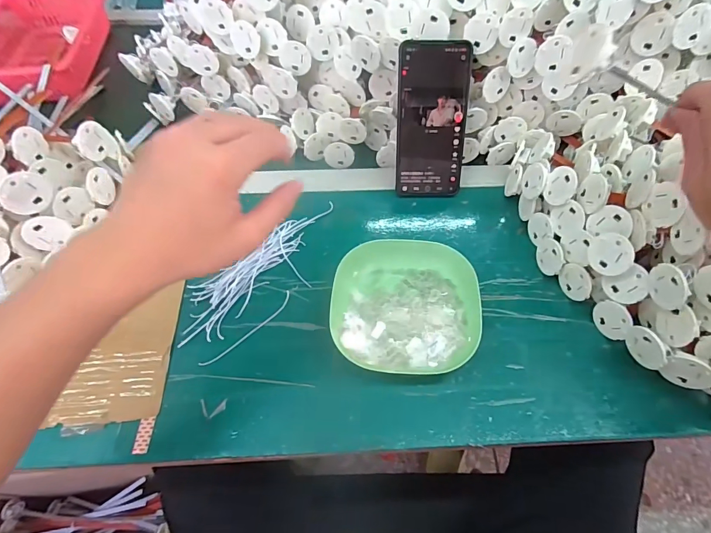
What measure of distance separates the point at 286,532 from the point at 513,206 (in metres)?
0.51

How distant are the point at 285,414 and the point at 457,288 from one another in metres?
0.21

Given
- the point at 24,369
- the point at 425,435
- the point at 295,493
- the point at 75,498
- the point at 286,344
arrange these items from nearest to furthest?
the point at 24,369 → the point at 425,435 → the point at 286,344 → the point at 295,493 → the point at 75,498

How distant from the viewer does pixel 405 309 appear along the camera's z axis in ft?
1.29

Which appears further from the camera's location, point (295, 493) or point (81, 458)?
point (295, 493)

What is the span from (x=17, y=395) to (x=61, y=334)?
0.133 ft

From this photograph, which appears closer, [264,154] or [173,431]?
[264,154]

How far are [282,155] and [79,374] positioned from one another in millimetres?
286

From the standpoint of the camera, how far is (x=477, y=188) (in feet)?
1.59

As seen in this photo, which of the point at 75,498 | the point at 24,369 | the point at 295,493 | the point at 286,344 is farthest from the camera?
the point at 75,498

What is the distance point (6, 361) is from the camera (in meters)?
0.21

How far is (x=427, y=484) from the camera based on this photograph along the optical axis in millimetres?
565

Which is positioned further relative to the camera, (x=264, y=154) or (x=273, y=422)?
(x=273, y=422)

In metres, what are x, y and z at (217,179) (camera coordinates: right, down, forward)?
(-0.081, -0.051, 0.240)

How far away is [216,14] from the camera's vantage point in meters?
0.46

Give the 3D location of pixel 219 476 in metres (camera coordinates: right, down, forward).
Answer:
(-0.161, 0.252, 0.477)

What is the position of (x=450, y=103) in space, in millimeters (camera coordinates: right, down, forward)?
(106, -179, 432)

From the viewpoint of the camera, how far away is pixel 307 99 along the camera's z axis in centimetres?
53.6

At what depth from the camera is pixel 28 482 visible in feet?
2.76

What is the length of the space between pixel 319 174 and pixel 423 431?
344 millimetres

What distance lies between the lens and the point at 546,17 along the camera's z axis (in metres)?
0.41

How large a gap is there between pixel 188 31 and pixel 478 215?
450 mm

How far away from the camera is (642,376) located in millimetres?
359
